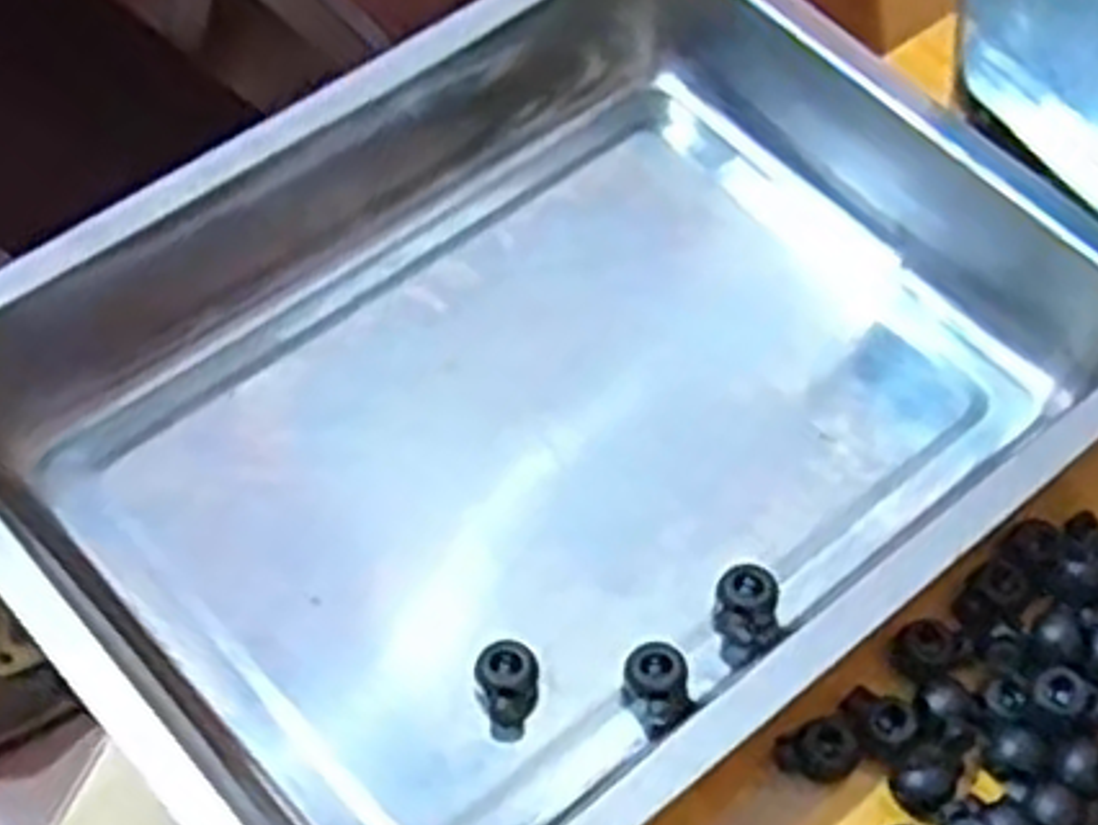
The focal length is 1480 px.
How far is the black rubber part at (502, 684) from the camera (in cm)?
40.9
